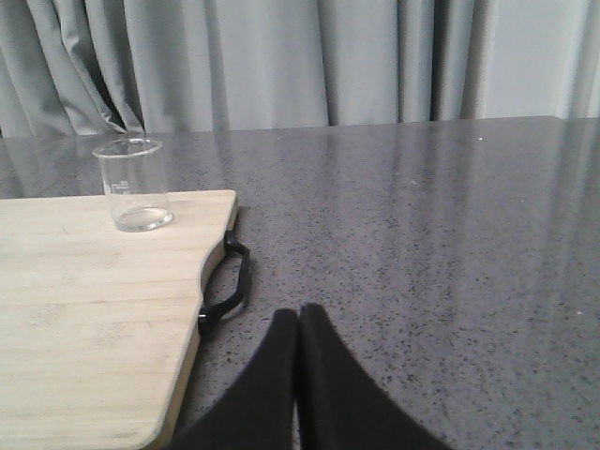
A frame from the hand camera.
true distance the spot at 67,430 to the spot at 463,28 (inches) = 27.9
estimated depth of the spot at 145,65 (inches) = 27.1
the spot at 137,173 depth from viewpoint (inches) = 12.9
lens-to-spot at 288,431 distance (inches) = 2.6
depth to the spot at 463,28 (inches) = 27.2
